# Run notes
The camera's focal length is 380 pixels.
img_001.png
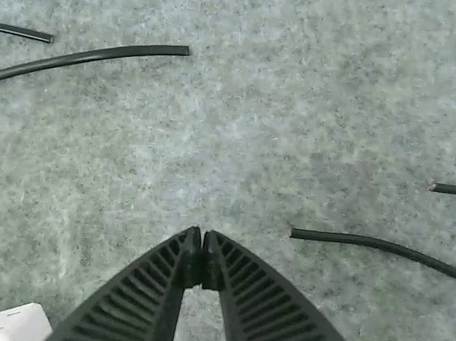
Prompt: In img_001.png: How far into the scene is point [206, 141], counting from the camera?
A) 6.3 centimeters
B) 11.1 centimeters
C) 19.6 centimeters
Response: C

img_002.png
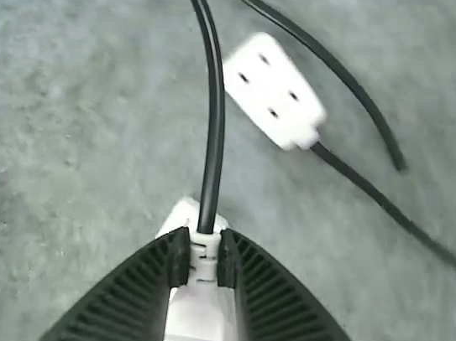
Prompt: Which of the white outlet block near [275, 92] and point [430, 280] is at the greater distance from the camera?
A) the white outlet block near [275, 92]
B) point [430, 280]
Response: B

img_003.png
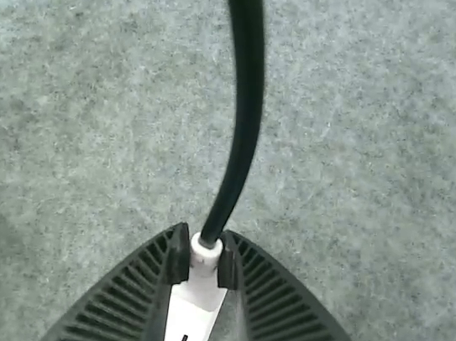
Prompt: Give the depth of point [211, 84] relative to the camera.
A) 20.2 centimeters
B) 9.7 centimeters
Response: A

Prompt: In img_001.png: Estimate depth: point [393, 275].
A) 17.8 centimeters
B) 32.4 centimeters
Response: A

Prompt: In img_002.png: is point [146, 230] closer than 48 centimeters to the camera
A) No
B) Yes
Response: B

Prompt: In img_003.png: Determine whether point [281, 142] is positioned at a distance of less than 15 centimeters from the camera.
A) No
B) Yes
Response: A

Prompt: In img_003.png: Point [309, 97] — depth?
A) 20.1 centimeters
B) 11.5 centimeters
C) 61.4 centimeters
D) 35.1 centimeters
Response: A

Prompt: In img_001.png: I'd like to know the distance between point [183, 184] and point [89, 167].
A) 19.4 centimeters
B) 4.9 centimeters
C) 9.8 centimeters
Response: B

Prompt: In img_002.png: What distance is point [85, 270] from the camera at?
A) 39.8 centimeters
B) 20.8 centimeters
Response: B

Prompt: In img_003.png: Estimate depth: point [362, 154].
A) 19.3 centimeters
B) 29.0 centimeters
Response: A

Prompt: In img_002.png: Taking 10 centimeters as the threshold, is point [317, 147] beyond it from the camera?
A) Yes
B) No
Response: A

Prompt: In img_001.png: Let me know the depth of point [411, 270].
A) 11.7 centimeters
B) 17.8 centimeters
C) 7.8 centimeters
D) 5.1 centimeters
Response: B

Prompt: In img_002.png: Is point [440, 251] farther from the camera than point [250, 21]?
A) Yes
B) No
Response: A

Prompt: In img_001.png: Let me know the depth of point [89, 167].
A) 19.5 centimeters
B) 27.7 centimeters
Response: A

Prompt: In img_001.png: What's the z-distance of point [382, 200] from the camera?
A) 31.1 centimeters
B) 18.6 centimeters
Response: B

